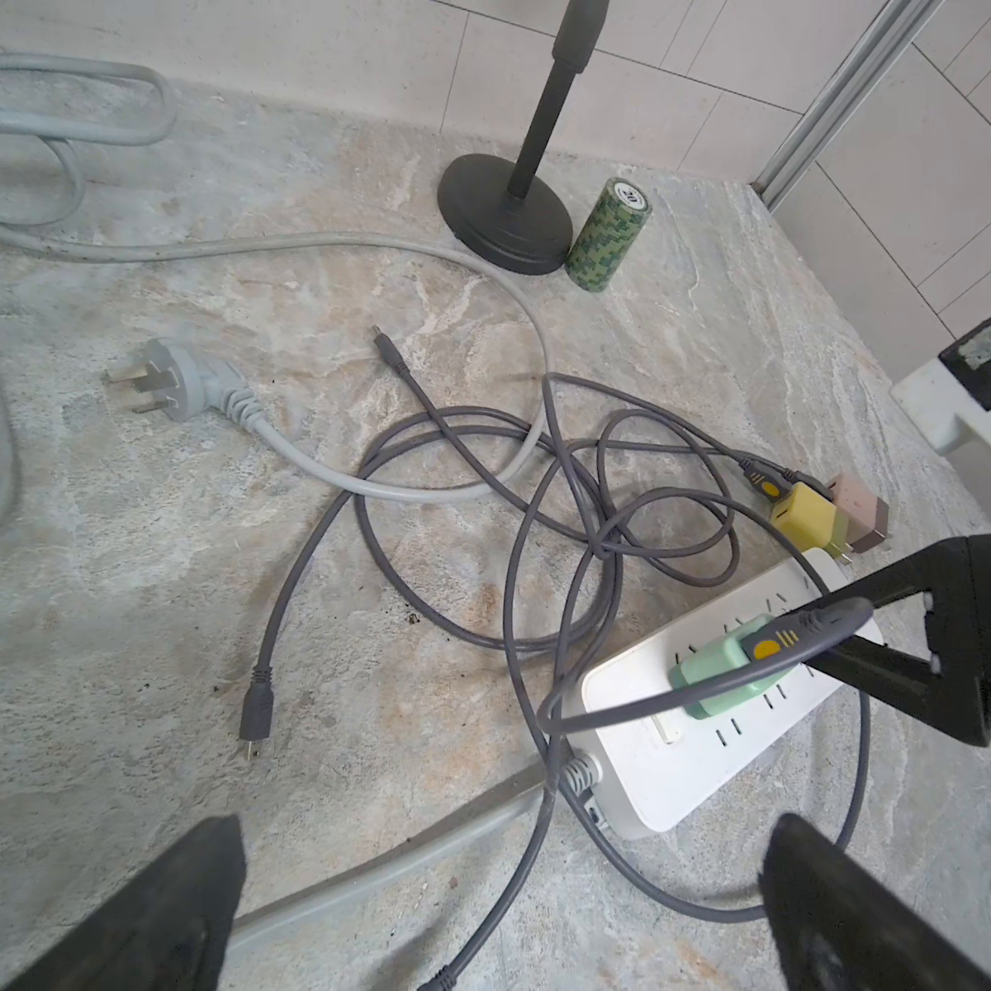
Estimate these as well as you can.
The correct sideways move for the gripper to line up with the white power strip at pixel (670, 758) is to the right.
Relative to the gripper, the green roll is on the right.
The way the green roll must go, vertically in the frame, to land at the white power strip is down.
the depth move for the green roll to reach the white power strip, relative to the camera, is closer
